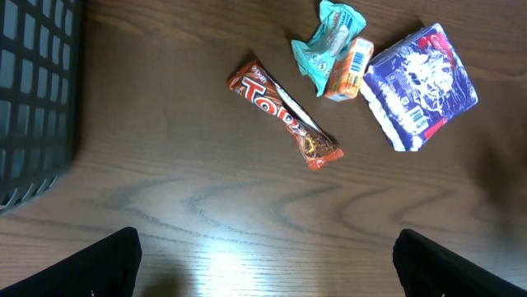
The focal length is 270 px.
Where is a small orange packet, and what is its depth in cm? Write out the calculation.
Position in the image: (350, 68)
Endpoints: (334, 63), (363, 75)
Apparent size = sqrt((363 - 334)^2 + (75 - 63)^2) = 31 px
Actual size: about 3.9 cm
Distance = focal length * actual size / apparent size = 270 * 3.9 / 31 = 34.0 cm
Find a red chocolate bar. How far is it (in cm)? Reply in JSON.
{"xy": [286, 116], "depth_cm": 34.6}
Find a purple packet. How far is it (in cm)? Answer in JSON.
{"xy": [420, 86], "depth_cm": 33.3}
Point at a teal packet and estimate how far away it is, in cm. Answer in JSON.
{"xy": [328, 44], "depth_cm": 33.7}
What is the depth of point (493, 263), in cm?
43.8
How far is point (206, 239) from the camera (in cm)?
36.0
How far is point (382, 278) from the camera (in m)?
0.405
